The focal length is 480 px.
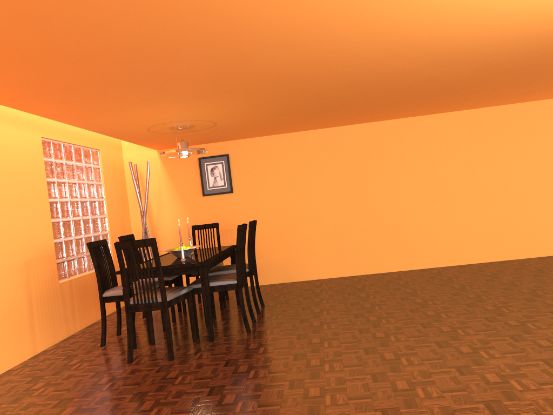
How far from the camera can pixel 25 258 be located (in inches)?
143

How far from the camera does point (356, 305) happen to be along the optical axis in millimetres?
4015

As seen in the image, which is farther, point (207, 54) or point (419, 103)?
point (419, 103)

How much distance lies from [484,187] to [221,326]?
3339 mm

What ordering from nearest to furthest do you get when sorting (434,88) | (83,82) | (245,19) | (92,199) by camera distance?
(245,19) → (83,82) → (434,88) → (92,199)

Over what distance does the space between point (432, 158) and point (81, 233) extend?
3.79m

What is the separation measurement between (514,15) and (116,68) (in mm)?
2016

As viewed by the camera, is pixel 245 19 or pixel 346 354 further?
pixel 346 354

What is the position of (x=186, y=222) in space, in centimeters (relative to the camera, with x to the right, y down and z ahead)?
(-107, 18, 565)

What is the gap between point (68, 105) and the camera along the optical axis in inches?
122

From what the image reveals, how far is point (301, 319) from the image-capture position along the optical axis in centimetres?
376

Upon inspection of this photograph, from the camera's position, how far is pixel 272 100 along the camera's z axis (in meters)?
3.66

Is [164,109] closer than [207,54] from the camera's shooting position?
No

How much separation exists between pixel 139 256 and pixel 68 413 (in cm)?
217

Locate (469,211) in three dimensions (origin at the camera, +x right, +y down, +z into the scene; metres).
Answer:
(2.16, 0.04, 5.35)

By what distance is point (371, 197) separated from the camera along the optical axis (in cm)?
545

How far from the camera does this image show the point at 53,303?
3.93 meters

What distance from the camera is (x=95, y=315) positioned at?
181 inches

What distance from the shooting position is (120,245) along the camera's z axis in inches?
122

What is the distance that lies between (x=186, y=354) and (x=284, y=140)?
299 centimetres

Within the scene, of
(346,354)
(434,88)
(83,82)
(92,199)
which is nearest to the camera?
(83,82)

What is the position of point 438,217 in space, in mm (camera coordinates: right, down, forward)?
(1818, 112, 5384)

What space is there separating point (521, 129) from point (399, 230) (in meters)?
1.73
